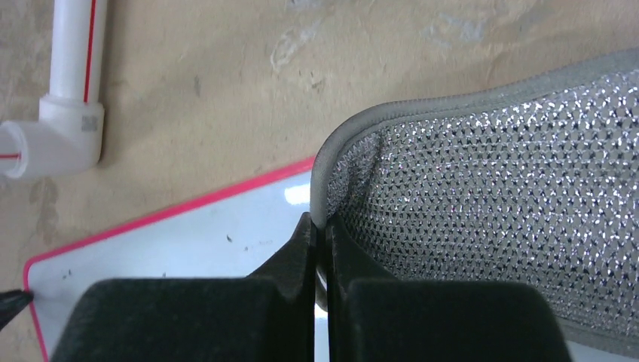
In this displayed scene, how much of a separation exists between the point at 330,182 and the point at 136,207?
6.14 inches

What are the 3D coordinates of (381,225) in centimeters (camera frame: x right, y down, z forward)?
(2.3, 1.7, 13.5)

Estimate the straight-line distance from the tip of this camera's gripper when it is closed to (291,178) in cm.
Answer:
3.7

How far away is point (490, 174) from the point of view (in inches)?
4.72

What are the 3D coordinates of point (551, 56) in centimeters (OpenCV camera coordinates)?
(8.1, -4.6, 11.6)

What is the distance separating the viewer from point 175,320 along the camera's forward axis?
0.031 meters

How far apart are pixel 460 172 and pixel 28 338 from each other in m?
0.407

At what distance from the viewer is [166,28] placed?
19.3 centimetres

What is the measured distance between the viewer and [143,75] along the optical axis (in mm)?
205

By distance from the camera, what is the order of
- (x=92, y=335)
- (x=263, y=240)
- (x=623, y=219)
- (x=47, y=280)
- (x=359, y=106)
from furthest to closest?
(x=47, y=280) → (x=263, y=240) → (x=359, y=106) → (x=623, y=219) → (x=92, y=335)

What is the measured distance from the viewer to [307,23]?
15.4cm

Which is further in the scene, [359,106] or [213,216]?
[213,216]

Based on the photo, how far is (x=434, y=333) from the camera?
0.099 feet

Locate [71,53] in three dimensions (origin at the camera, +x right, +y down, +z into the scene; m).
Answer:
(-0.154, -0.080, 0.196)

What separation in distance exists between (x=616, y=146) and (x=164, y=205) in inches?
8.81

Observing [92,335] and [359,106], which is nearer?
[92,335]

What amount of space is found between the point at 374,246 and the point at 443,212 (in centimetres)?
3.1

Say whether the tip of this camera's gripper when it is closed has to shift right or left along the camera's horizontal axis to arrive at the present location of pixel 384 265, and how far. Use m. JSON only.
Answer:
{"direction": "right", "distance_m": 0.027}

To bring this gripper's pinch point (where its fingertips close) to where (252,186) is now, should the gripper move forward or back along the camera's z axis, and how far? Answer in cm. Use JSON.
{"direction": "forward", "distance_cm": 2.7}

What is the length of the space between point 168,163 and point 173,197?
21 mm

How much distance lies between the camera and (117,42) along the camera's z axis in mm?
212

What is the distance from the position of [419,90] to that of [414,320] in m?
0.121

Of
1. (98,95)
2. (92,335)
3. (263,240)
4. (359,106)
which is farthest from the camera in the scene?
(98,95)

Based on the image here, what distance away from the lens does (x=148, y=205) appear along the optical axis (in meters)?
0.214

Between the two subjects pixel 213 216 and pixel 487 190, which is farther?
pixel 213 216

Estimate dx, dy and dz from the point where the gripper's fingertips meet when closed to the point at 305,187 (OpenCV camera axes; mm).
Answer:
(-8, -25, 13)

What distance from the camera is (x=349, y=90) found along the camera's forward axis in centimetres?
14.8
